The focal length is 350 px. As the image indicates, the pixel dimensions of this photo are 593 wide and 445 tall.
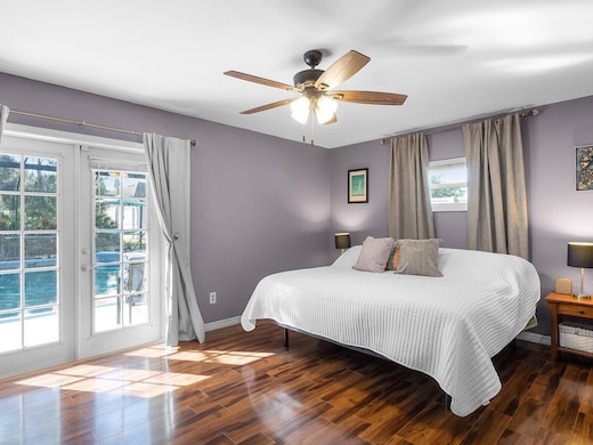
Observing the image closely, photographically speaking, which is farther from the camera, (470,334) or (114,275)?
(114,275)

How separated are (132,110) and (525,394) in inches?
160

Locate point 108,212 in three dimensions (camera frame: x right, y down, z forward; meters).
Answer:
(-1.80, -0.09, 3.35)

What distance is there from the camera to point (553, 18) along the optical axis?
6.54 feet

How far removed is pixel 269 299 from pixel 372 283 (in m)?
1.00

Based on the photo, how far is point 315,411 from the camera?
2.29 m

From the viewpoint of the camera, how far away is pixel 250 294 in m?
4.42

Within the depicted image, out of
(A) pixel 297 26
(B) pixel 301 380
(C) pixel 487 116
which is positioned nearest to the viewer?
(A) pixel 297 26

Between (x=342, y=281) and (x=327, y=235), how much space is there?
2.42 m

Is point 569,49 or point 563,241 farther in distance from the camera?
point 563,241

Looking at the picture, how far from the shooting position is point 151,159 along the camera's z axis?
341 centimetres

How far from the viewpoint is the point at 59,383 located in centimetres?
269

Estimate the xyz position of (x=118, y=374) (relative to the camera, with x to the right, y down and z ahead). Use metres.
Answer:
(-1.44, 1.23, 2.86)

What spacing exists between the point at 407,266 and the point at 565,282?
1.42 metres

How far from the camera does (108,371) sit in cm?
292

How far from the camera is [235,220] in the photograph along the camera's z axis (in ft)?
14.0

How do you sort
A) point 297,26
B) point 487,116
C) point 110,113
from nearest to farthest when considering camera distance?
point 297,26 < point 110,113 < point 487,116

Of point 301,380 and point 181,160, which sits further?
point 181,160

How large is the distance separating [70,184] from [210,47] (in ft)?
5.99

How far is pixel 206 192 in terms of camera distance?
3972 millimetres

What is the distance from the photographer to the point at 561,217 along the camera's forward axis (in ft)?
11.1

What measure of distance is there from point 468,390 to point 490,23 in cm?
216

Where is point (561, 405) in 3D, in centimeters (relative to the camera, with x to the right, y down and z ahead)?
(174, 120, 230)
